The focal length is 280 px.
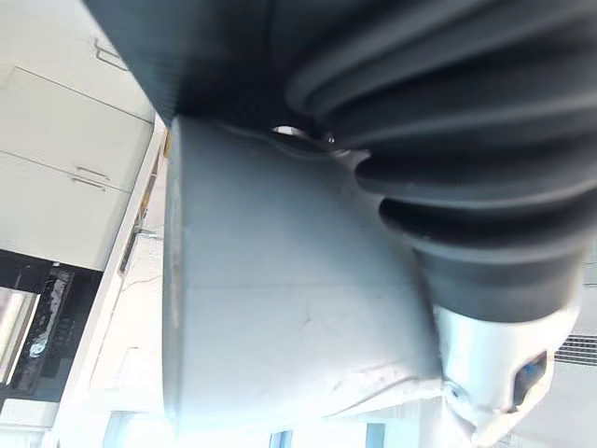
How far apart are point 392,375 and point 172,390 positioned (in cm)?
5.3

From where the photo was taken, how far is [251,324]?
0.206 ft

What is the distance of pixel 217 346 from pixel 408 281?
0.05 m

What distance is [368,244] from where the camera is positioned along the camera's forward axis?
7.7 centimetres

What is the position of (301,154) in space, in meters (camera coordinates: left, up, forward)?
(0.001, 0.021, 0.078)

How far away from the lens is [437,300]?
0.242 feet

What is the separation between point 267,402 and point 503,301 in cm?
5.6

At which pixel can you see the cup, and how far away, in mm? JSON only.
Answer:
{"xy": [279, 307], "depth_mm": 65}

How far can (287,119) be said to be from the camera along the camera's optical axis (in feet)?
0.26

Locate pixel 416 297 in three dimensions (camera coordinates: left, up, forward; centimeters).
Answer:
(-3.1, -1.9, 8.0)

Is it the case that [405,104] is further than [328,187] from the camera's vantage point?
No

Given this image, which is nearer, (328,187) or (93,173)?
(328,187)

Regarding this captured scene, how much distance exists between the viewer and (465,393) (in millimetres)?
77

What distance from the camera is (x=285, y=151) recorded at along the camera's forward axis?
0.08m

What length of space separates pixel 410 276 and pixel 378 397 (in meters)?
0.03

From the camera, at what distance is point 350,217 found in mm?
77

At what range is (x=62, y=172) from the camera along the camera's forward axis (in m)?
1.18

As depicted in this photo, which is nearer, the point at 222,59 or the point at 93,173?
the point at 222,59
